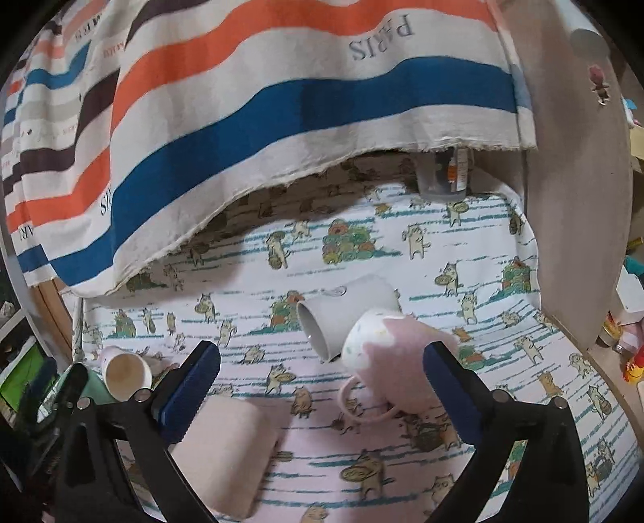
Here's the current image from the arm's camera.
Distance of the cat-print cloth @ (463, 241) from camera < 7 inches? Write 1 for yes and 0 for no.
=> 0
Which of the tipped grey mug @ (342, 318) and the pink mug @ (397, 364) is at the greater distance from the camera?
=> The tipped grey mug is the more distant one.
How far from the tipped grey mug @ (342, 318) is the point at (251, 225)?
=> The distance is about 8.4 inches.
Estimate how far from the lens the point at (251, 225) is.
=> The point at (251, 225) sits about 14.8 inches away.
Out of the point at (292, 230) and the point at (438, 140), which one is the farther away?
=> The more distant is the point at (292, 230).
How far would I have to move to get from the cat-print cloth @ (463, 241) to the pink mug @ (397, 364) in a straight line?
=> Roughly 9.2 inches in a straight line.
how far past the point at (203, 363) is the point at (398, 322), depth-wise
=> My estimate is 5.0 inches.
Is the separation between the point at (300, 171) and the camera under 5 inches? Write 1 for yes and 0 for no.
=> 0
